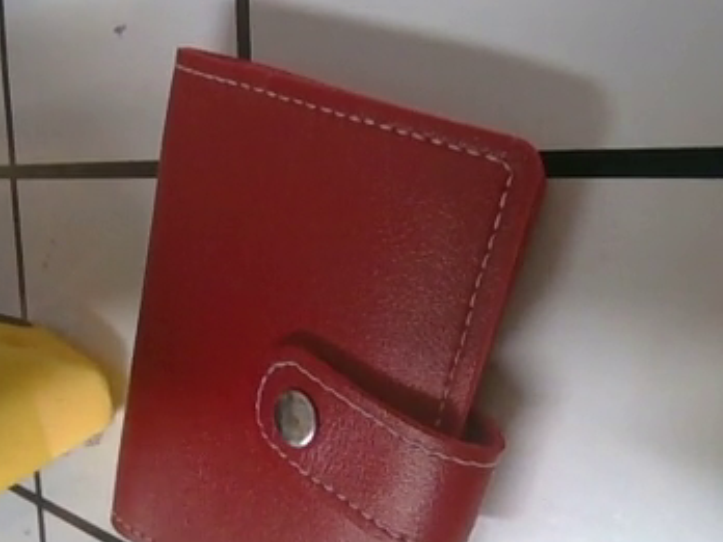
What margin of depth does the spot at pixel (75, 264) have over the spot at pixel (279, 25)?
A) 5.6cm
B) 2.6cm
C) 12.3cm
D) 1.2cm
A
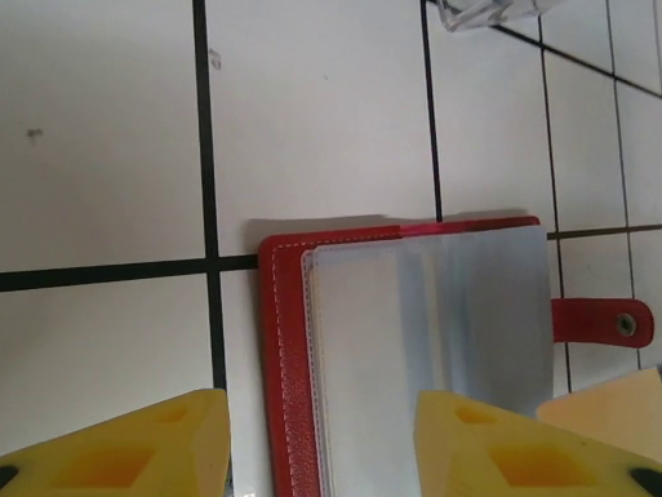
What margin of depth does the spot at pixel (306, 249) have over the spot at pixel (8, 54)?
A) 2.4cm
B) 1.3cm
C) 4.4cm
D) 0.7cm
C
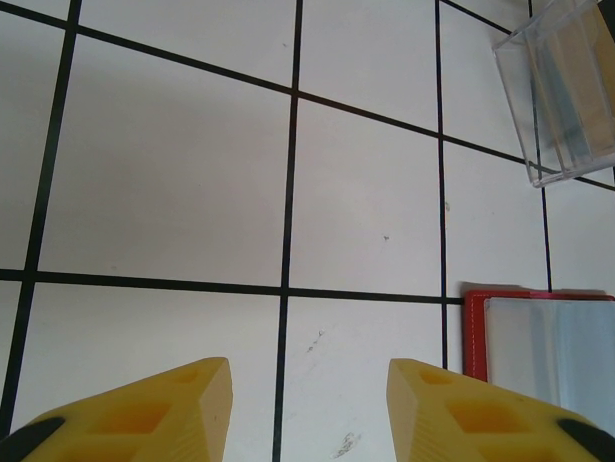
What margin of depth does the spot at pixel (302, 65) have over the spot at pixel (496, 444)?
A) 7.0cm
B) 14.8cm
C) 31.5cm
B
